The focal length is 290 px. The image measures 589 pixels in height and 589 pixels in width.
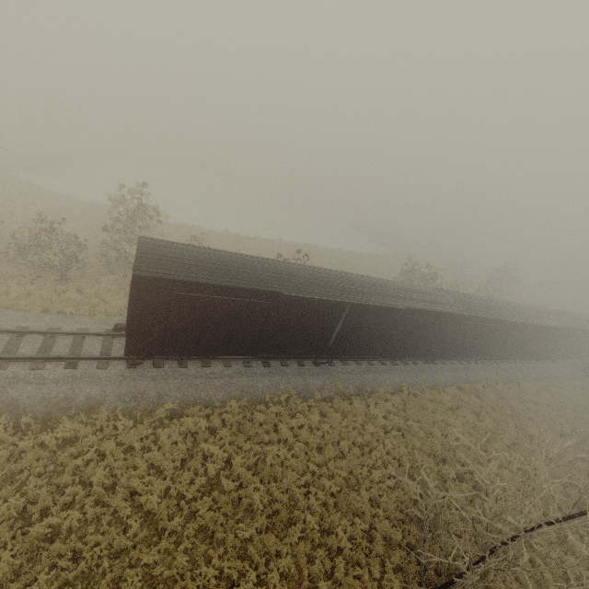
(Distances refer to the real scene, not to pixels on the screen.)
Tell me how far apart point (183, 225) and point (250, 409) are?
74.8 ft

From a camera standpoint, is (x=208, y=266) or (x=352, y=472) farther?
(x=352, y=472)

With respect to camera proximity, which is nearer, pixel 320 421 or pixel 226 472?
pixel 226 472

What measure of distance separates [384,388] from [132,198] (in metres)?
19.3

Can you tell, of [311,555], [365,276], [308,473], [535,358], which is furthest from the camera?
[535,358]

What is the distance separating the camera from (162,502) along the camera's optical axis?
8.80 metres

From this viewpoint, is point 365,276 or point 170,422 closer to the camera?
point 170,422

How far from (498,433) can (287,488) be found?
45.8ft

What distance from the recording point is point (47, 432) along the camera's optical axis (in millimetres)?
9914

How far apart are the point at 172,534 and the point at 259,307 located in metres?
7.85

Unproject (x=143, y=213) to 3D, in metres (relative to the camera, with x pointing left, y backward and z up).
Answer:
(9.33, -18.16, 4.96)

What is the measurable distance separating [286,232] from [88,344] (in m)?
34.0

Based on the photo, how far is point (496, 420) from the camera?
19047 millimetres

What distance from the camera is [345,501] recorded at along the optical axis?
11.3 m

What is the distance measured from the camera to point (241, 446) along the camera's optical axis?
1183 cm

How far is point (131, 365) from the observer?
12.5 meters

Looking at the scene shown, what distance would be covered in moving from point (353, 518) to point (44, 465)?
10384mm

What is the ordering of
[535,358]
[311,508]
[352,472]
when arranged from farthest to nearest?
[535,358] → [352,472] → [311,508]

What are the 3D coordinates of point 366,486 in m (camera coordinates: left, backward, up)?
(-2.94, -11.99, -7.81)
